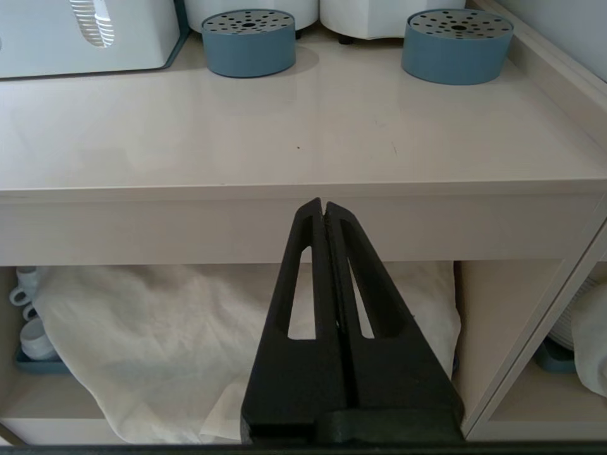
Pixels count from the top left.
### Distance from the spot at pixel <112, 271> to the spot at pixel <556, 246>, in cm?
Straight line: 62.1 cm.

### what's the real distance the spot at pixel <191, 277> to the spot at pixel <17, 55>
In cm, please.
It comes to 36.8 cm.

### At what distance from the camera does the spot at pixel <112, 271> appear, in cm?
It's roughly 66.6 cm from the lens.

